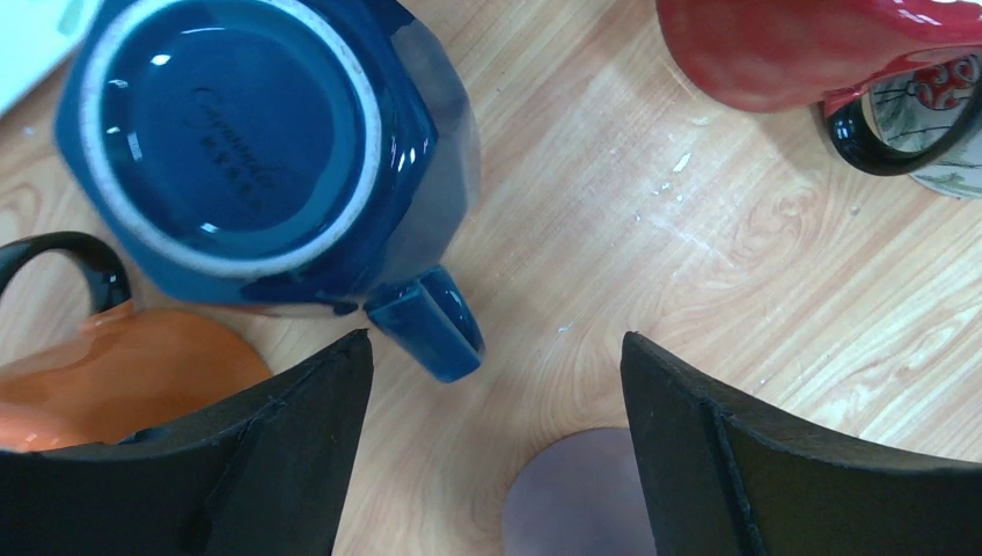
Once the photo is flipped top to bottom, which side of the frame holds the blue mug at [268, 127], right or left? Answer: Left
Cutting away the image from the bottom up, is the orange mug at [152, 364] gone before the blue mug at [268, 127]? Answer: Yes
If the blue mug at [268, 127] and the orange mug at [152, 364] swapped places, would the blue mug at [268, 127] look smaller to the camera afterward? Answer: Yes
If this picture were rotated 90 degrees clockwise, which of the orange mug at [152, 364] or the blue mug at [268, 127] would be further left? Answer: The orange mug
